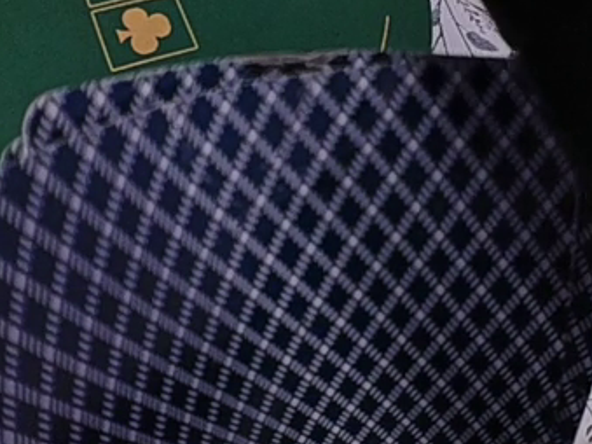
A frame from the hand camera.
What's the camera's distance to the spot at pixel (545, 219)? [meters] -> Approx. 0.052 m.
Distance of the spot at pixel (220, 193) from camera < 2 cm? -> No.
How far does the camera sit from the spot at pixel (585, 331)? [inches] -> Approx. 2.2 in.
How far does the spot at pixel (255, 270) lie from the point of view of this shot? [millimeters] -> Approx. 54 mm.
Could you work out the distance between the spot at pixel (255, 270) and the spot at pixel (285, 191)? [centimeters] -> Approx. 0.8 cm.
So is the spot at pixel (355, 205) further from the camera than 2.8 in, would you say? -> No.
